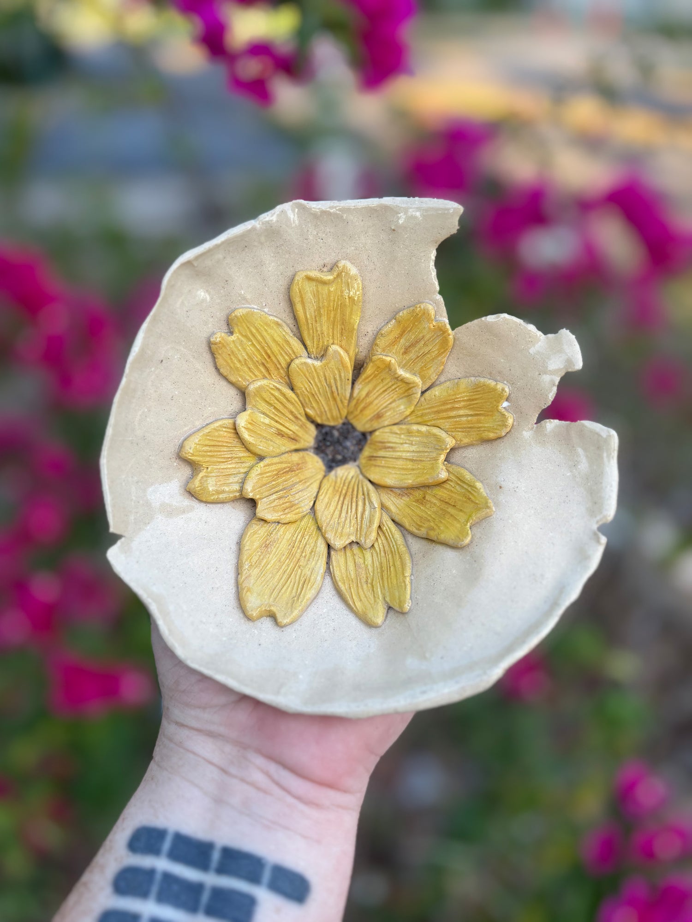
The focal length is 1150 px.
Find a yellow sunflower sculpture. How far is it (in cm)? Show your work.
Location: (340, 450)
Endpoints: (299, 616), (357, 273)
Size in pixels = √((357 − 299)² + (616 − 273)²) = 348 px
True size ≈ 11.0 cm
Distance from the camera = focal length × true size / size in pixels = 1150 × 11.0 / 348 = 36.4 cm
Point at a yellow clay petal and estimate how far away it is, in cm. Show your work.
Location: (373, 574)
Endpoints: (363, 620), (387, 515)
Size in pixels = √((387 − 363)² + (620 − 515)²) = 108 px
True size ≈ 3.4 cm
Distance from the camera = focal length × true size / size in pixels = 1150 × 3.4 / 108 = 36.2 cm
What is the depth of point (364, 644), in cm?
35.5
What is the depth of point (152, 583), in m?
0.34
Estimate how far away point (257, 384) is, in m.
0.36
